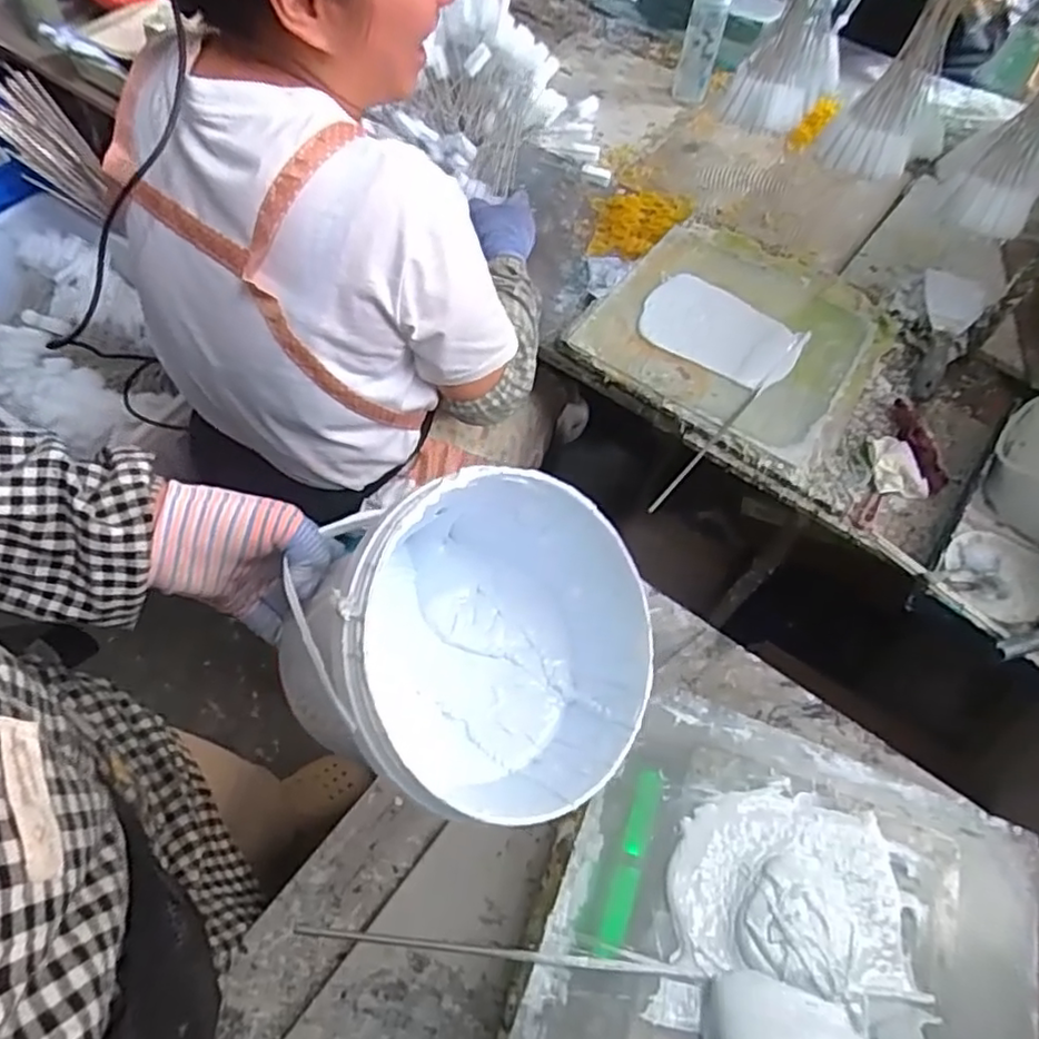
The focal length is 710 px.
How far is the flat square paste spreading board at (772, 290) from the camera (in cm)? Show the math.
Edge pixels: (585, 311), (833, 445)
True size ≈ 40.4 cm
Size in the image = √((833 - 585)² + (445 - 311)²) = 282 px
Depth = focal length × true size / size in the image = 710 × 40.4 / 282 = 101.7 cm
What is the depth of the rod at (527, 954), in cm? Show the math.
Edge pixels: (295, 925), (708, 977)
True size ≈ 29.4 cm
Size in the image = √((708 - 295)² + (977 - 925)²) = 416 px
Depth = focal length × true size / size in the image = 710 × 29.4 / 416 = 50.2 cm
